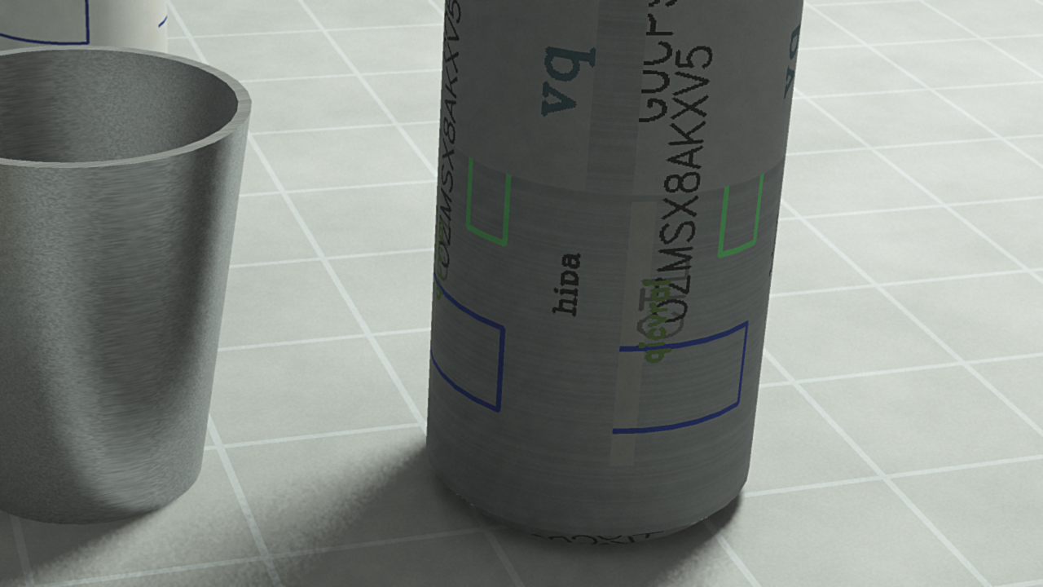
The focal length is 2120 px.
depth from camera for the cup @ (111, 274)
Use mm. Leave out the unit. 449
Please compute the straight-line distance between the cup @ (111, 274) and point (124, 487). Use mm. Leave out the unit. 57
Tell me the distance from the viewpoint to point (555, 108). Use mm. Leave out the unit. 438
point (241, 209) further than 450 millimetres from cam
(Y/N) Y
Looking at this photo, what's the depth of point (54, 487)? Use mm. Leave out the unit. 476
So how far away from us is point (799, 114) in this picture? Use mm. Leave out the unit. 758
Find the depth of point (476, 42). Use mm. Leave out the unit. 446
